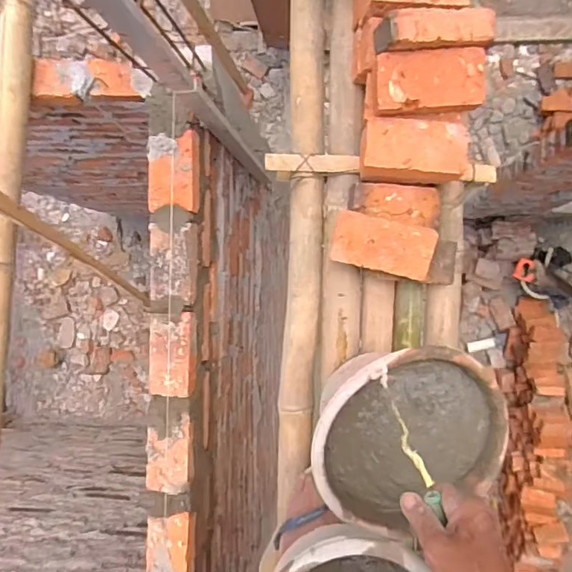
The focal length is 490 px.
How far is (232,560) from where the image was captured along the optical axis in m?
1.33

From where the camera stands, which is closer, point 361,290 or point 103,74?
point 361,290

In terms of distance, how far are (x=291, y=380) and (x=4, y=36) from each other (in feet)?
3.02

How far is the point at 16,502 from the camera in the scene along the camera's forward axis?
232.5cm

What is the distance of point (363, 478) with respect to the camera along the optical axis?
0.73 m

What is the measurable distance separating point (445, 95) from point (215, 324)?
25.18 inches

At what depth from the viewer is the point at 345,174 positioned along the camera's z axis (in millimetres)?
868

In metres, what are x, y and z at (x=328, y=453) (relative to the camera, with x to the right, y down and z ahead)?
(0.065, 0.251, 0.737)

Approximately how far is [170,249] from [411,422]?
1.700 feet

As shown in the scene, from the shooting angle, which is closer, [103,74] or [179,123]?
[179,123]

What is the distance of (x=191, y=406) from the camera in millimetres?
930

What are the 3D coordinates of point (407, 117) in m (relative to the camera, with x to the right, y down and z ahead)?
(0.191, -0.264, 0.762)

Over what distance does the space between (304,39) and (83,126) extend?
2.575ft

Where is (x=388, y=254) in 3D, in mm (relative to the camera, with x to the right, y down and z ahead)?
(165, -51, 787)

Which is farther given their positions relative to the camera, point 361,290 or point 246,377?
point 246,377

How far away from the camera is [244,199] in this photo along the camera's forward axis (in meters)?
1.46

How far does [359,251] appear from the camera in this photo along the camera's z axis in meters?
0.79

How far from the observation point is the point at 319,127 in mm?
890

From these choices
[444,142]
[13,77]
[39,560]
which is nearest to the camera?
[444,142]

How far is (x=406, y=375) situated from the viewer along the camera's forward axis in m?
0.73

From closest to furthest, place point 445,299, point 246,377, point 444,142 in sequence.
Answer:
point 444,142 < point 445,299 < point 246,377

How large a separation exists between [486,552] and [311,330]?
515 mm

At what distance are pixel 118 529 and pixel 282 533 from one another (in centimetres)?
142.7
